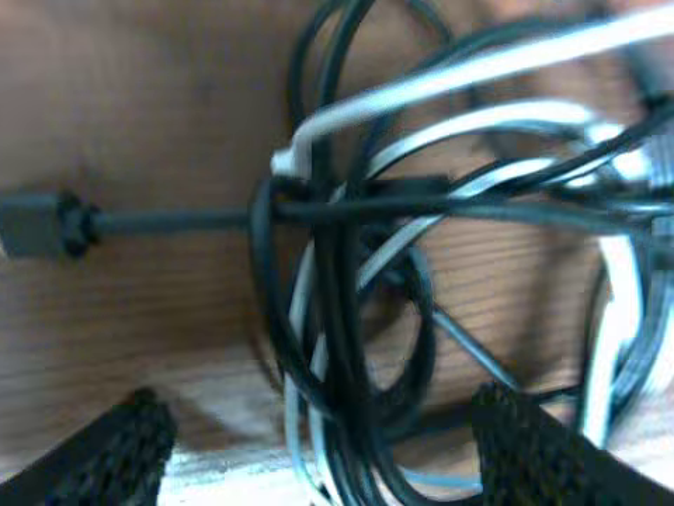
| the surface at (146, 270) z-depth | 12 centimetres. |
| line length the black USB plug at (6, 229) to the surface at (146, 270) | 3 centimetres. |
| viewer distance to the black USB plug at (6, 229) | 10 centimetres. |
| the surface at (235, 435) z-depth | 13 centimetres. |
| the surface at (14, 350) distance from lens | 11 centimetres. |
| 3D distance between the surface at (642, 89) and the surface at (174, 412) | 20 centimetres. |
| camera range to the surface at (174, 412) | 12 centimetres. |
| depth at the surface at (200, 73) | 13 centimetres. |
